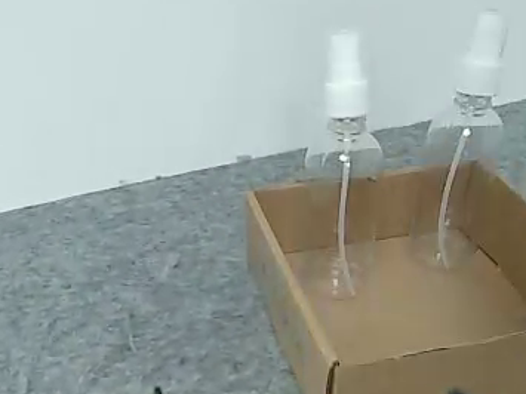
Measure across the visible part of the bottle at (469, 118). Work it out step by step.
Actual size ≈ 15.2 cm
Edges: (432, 264), (496, 12)
Size in the image = sqrt((496 - 432)^2 + (264 - 12)^2) = 260 px
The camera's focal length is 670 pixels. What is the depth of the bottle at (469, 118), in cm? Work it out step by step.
Distance from the camera = focal length * actual size / size in the image = 670 * 15.2 / 260 = 39.2 cm
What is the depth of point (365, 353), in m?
0.370
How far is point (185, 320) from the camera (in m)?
0.398
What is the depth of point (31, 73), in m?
0.456
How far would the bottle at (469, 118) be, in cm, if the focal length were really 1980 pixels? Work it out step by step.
Distance from the camera = focal length * actual size / size in the image = 1980 * 15.2 / 260 = 115.8 cm
